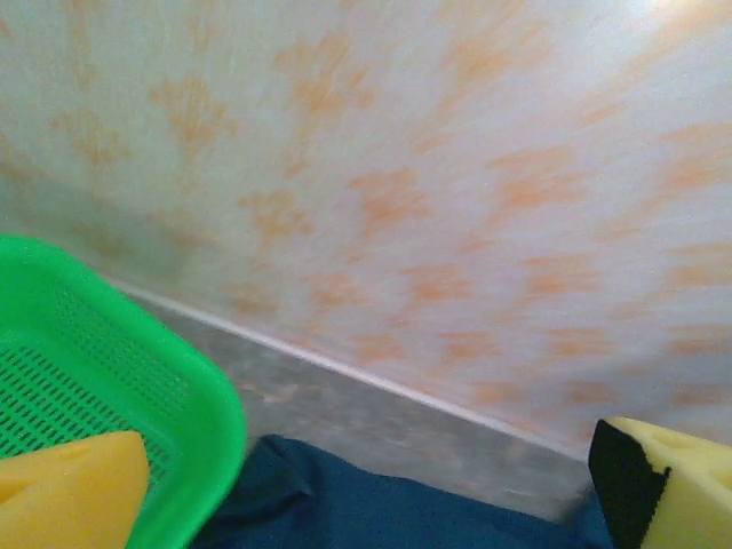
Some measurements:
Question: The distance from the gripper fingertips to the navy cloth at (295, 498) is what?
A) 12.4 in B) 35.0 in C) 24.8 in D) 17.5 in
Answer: A) 12.4 in

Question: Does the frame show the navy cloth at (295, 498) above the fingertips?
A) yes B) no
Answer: B) no

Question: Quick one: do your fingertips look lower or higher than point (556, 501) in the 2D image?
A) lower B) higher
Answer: B) higher

